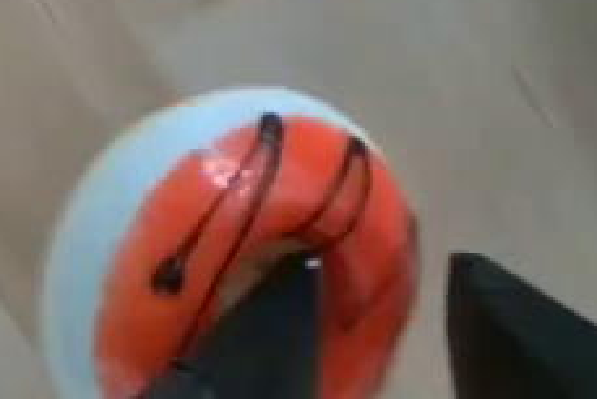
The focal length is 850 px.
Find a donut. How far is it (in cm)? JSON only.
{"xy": [246, 176], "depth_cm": 9.8}
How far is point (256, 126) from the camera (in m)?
0.100
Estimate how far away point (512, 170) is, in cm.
12.1
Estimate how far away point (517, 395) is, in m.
0.079
